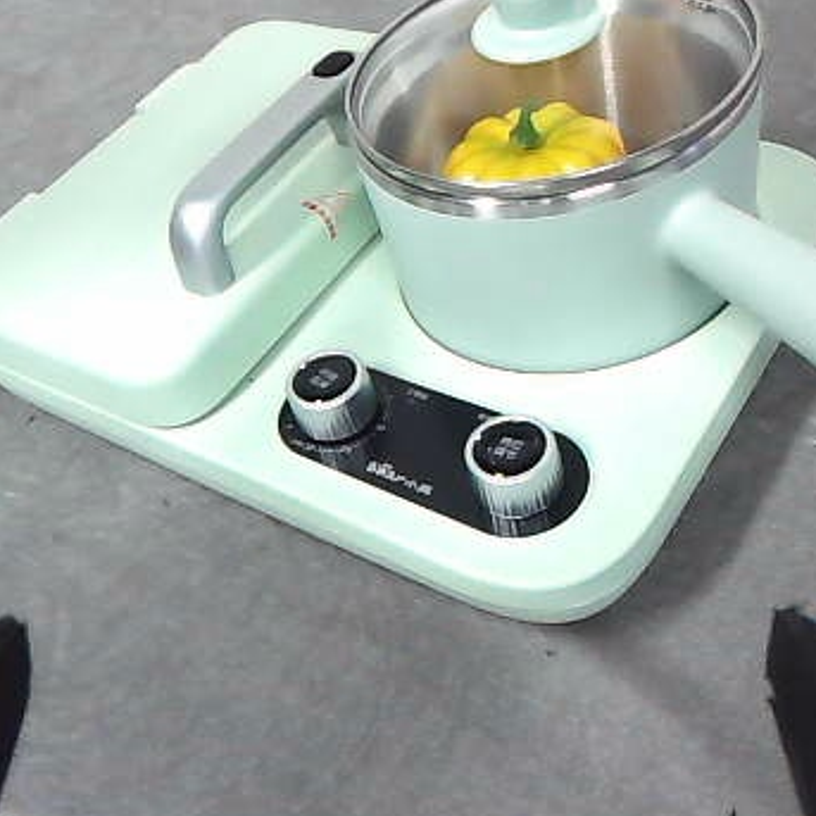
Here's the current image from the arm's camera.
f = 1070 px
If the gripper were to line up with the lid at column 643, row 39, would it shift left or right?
right
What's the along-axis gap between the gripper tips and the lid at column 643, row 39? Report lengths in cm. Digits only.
34.4
